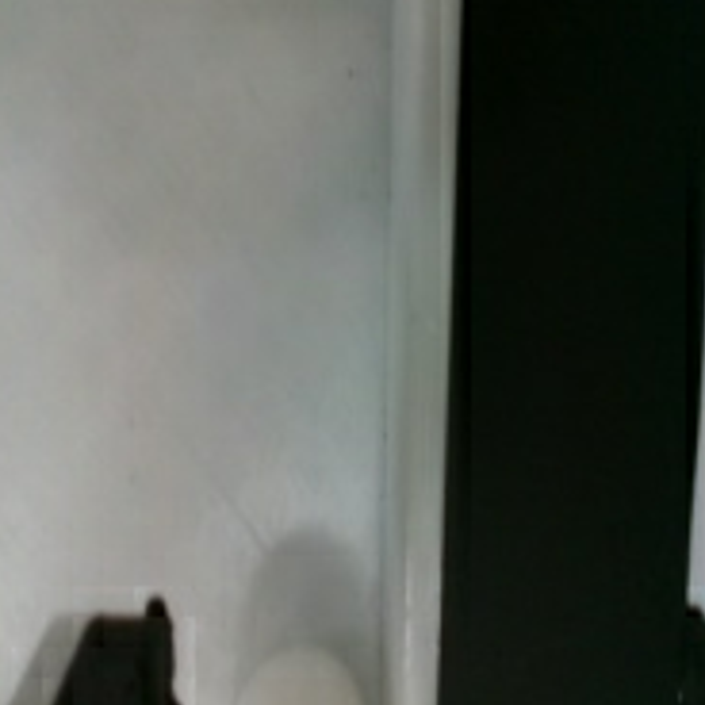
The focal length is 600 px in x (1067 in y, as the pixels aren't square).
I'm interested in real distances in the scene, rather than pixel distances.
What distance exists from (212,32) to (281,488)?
0.055m

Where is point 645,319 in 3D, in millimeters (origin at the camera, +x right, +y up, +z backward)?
(68, 4, -138)

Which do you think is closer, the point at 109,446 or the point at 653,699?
the point at 109,446

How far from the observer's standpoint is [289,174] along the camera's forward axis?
0.122 meters

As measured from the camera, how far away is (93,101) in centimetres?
11.6

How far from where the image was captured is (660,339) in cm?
13.9

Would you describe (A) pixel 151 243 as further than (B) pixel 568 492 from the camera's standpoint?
No

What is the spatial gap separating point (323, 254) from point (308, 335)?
0.010m

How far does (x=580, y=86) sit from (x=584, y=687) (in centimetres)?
8.7

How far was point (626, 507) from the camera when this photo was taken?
14.6 cm

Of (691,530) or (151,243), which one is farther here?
(691,530)

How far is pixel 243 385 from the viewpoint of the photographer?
0.422 feet

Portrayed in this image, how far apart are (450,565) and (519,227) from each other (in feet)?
0.158

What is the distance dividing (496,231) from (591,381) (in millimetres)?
32

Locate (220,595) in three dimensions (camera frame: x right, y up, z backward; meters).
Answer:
(-0.029, -0.030, -0.137)

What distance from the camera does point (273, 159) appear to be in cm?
12.1

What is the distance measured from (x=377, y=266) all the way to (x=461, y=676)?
0.065 meters

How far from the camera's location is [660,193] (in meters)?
0.132

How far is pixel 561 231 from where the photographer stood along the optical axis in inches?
5.18

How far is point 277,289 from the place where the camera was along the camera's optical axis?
0.126 metres

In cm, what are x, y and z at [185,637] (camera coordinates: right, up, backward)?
(-3.7, -3.6, -13.8)
